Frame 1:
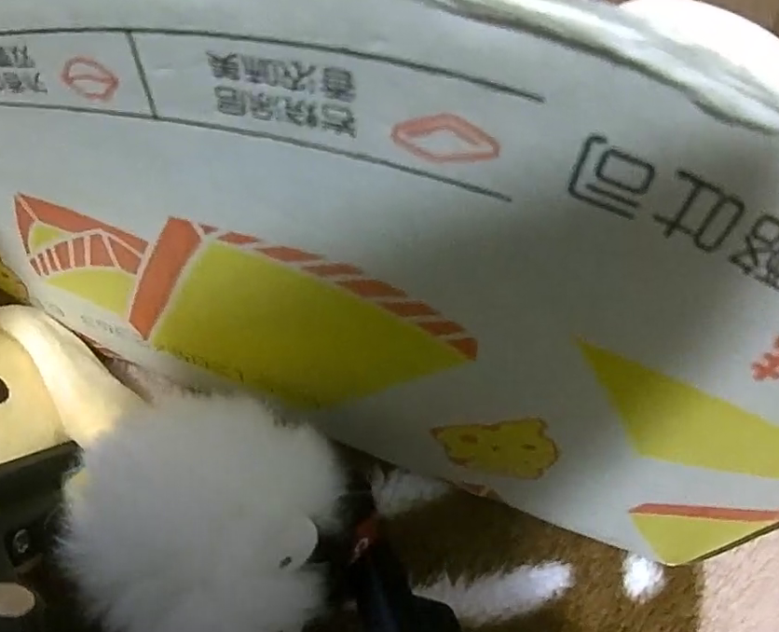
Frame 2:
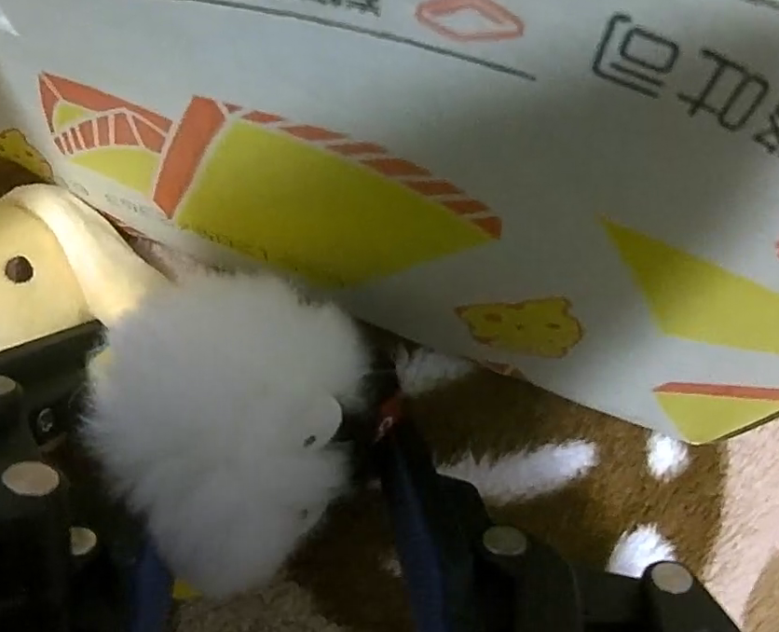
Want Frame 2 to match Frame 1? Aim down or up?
up
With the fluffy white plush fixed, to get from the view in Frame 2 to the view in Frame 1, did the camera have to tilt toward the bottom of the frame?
no
